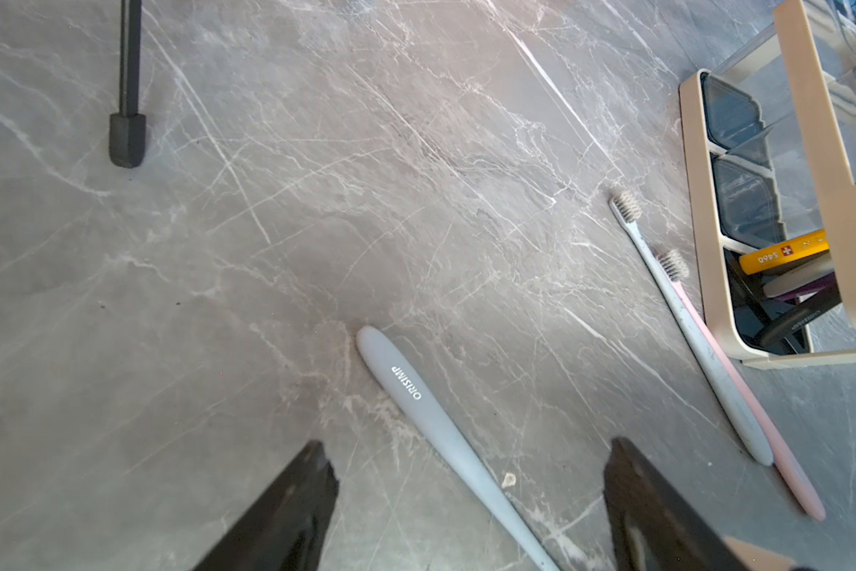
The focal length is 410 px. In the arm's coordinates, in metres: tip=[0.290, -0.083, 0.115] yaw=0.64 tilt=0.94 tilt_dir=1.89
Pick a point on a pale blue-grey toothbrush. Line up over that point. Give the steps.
Pale blue-grey toothbrush: pixel (424, 409)
Spot straight below the gripper: (382, 439)
Offset right in the image ≈ 0.018 m
Offset up in the image ≈ 0.011 m
Image right, in the arm's axes = (cos(yaw), sin(yaw)) = (cos(0.64), sin(0.64)) = (0.802, 0.597)
Image up, in the arm's axes = (-sin(yaw), cos(yaw)) = (-0.597, 0.802)
Move = offset right · image right + offset up · image up = 0.018 · (0.802, 0.597) + 0.011 · (-0.597, 0.802) = (0.008, 0.020) m
New position = tip + move = (0.290, -0.083) + (0.008, 0.020) = (0.298, -0.063) m
Length of the move = √(0.008² + 0.020²) = 0.022 m
Lined up already (within 0.02 m)? 0.022 ≥ 0.02, so no
